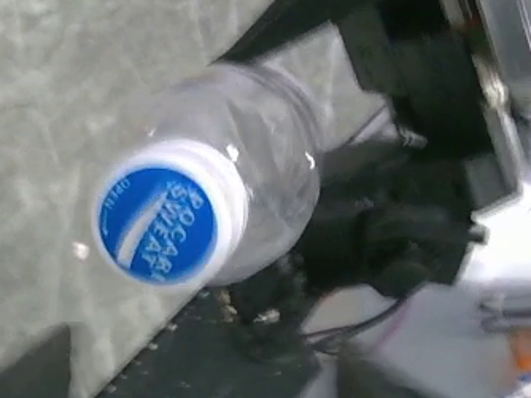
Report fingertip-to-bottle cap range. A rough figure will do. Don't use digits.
Four centimetres.
